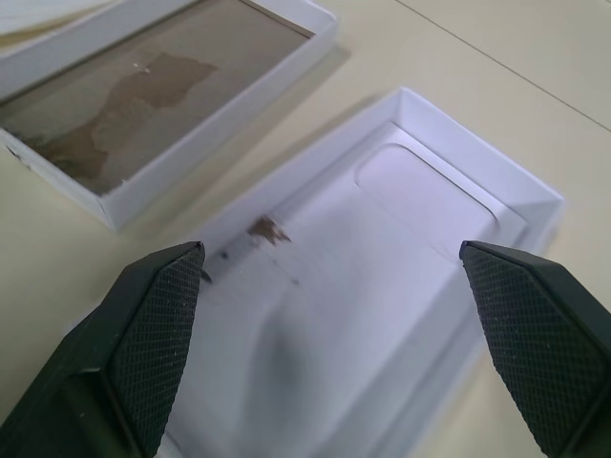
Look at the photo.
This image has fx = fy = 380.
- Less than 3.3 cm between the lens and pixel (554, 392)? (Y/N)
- N.
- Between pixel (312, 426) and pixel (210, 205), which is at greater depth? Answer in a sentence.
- Checking pixel (312, 426) against pixel (210, 205), the farther from the camera turns out to be pixel (210, 205).
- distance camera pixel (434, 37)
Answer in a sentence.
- Measured from the camera, pixel (434, 37) is 27.9 cm away.
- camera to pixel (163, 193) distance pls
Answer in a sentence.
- From the viewpoint of this photo, pixel (163, 193) is 17.2 cm away.
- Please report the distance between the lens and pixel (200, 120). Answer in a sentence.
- The camera is separated from pixel (200, 120) by 19.8 cm.
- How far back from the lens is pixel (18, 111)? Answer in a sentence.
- The depth at pixel (18, 111) is 18.0 cm.
